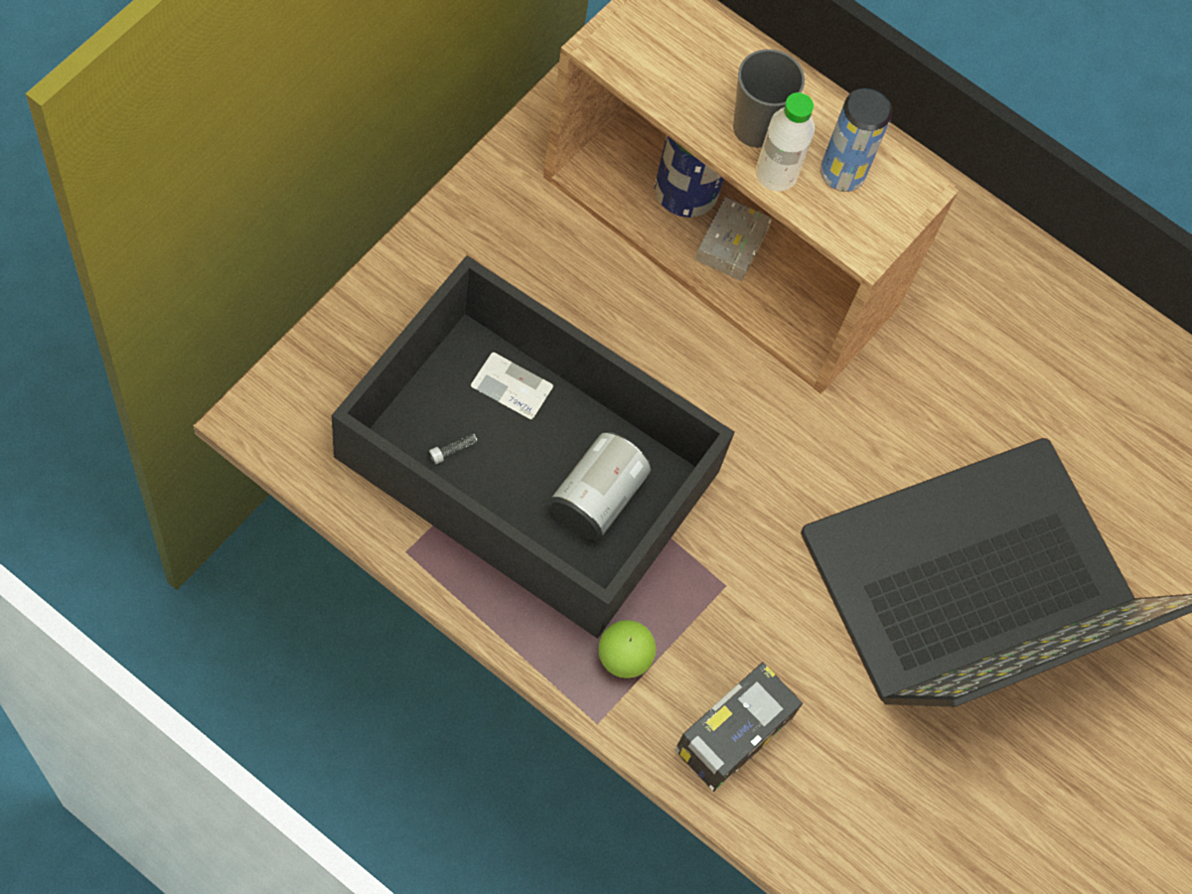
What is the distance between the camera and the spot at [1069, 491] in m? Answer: Approx. 2.41 m.
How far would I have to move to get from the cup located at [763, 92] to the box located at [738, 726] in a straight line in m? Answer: Approx. 0.71 m.
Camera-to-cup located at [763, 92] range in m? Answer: Approx. 2.24 m.
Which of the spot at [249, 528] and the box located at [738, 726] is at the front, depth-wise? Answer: The box located at [738, 726].
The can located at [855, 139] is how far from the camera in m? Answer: Approx. 2.13 m.
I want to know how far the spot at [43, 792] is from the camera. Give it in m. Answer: Approx. 2.92 m.
